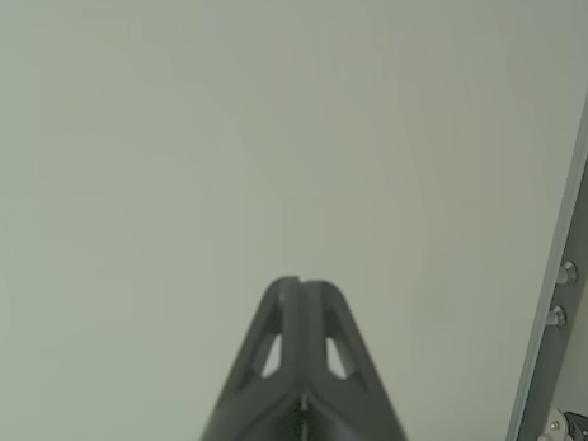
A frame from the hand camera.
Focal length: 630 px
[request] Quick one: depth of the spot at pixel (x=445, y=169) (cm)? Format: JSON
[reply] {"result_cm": 82.2}
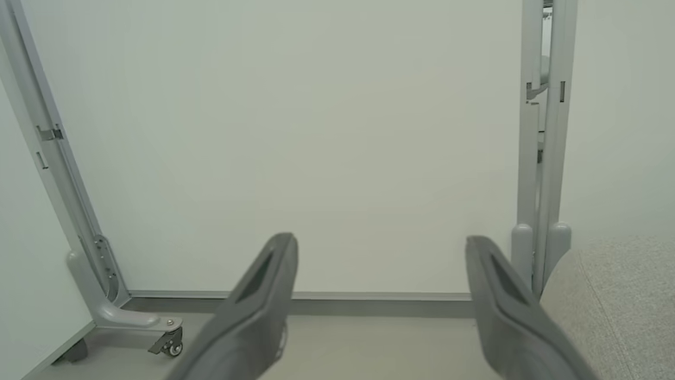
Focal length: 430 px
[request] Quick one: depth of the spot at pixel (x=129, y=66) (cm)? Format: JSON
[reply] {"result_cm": 87.9}
